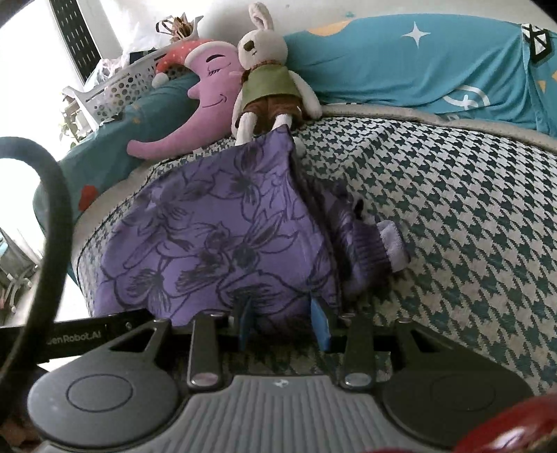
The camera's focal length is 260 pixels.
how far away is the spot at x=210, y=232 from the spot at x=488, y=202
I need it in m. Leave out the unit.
0.268
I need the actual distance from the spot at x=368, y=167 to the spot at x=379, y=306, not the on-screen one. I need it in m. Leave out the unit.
0.177
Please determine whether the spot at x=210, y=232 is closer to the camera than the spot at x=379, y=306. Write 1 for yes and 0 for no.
0
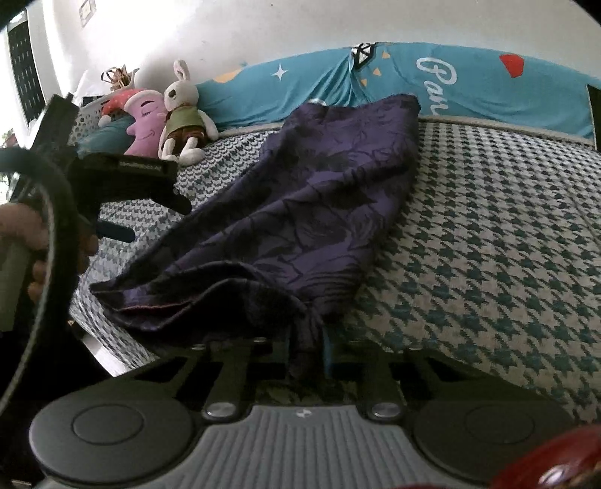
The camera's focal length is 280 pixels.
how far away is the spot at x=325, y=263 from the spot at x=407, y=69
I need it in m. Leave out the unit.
0.511
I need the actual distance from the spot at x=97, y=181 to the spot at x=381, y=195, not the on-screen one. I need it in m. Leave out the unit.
0.258
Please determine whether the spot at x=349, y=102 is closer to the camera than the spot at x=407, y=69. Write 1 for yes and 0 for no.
0
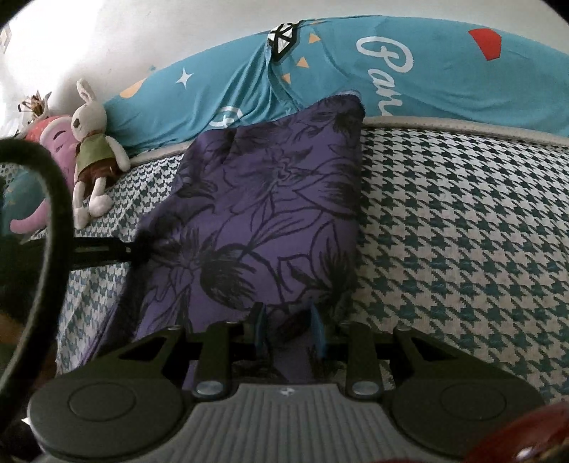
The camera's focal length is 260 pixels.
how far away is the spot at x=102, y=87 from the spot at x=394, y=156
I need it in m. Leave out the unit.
0.842
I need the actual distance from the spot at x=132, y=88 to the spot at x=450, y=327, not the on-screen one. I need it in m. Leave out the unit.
0.727
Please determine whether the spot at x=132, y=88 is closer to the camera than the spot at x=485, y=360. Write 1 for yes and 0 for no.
0
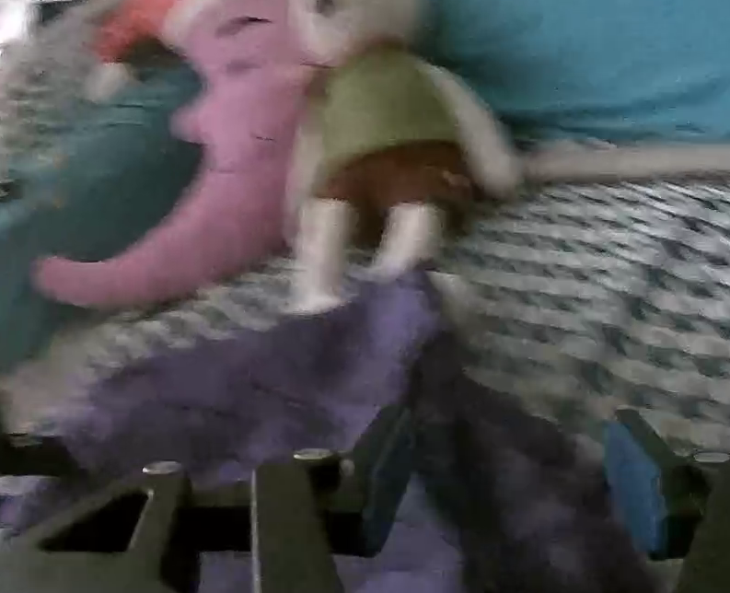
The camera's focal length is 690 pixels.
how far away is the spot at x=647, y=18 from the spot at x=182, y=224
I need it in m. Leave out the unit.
0.387
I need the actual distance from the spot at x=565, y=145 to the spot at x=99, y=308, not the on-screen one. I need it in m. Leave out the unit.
0.407
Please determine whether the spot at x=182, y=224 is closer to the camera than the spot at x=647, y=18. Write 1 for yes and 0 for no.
0
